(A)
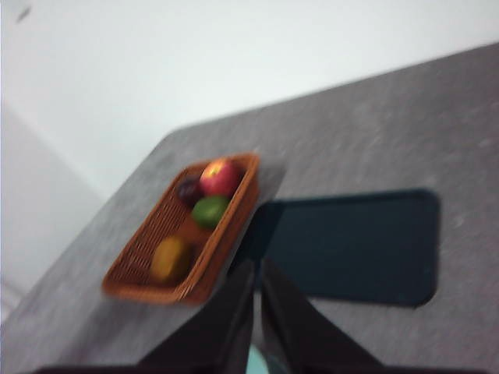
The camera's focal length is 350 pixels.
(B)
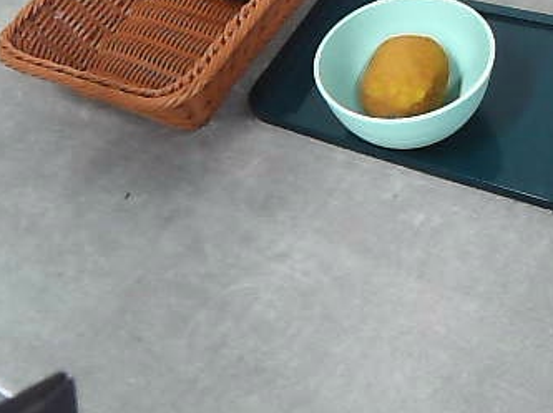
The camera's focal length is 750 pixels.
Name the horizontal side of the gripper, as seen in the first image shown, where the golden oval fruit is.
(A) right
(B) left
B
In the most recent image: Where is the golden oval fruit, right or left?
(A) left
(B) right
B
